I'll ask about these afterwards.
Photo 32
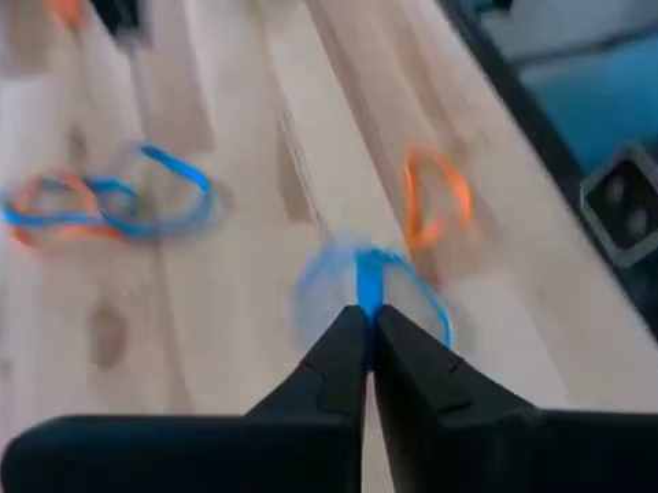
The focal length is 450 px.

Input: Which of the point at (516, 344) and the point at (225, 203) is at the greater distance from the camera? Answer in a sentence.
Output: The point at (225, 203) is the farther one.
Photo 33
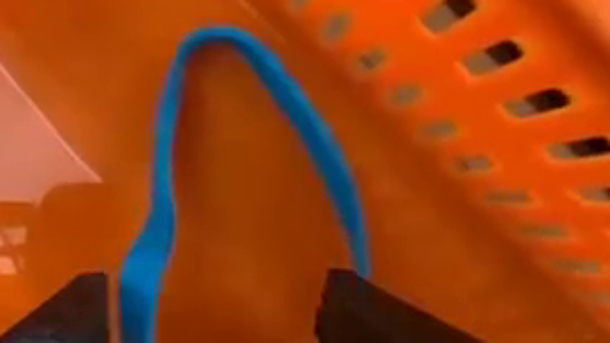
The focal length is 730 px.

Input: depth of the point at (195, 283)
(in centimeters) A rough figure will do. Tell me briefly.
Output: 12 cm, roughly.
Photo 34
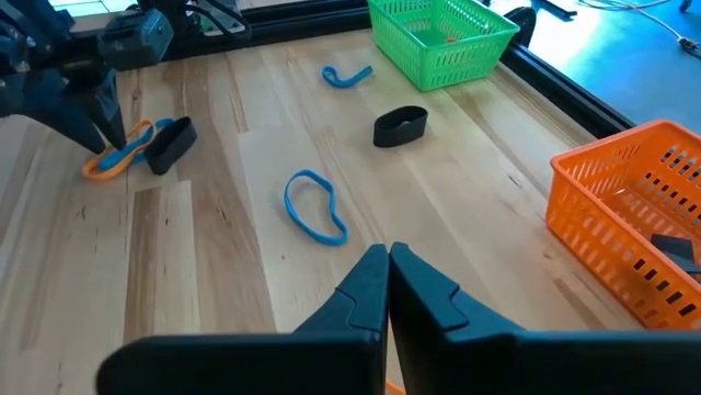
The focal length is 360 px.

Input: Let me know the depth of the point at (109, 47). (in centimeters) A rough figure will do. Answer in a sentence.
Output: That's 23 cm.
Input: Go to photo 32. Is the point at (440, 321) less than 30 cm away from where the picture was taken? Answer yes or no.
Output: yes
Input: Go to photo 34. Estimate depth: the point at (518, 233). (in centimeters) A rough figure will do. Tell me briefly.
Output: 26 cm from the camera.
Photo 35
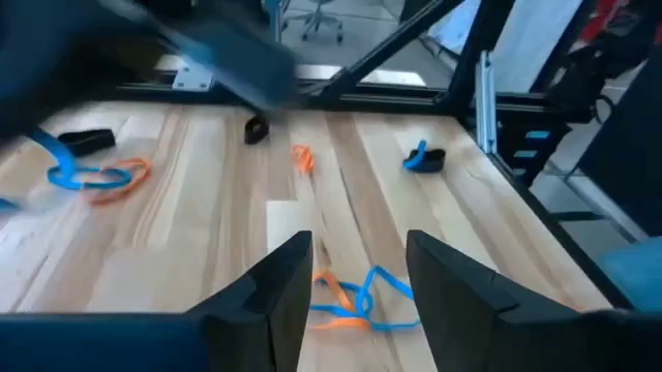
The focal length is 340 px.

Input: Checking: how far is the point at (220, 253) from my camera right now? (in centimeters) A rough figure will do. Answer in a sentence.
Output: Its depth is about 29 cm.
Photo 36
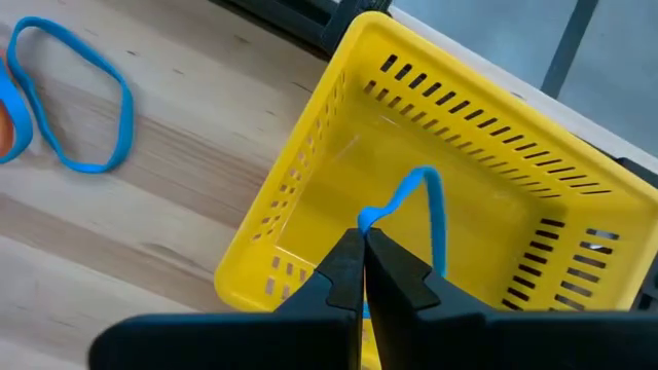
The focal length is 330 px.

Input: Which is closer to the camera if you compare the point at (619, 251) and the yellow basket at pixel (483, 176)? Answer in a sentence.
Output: The point at (619, 251) is nearer.
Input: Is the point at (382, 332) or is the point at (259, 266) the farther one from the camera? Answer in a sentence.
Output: I'd go with the point at (259, 266).
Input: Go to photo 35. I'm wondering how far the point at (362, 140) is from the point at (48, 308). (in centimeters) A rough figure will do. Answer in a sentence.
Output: I get 37 cm.
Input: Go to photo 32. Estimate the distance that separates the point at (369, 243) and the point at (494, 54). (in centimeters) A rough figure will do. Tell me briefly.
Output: ~17 cm
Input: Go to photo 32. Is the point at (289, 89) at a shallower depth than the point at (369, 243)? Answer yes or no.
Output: no
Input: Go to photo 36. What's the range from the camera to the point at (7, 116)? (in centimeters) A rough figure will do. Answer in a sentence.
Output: The camera is 15 cm from the point at (7, 116).
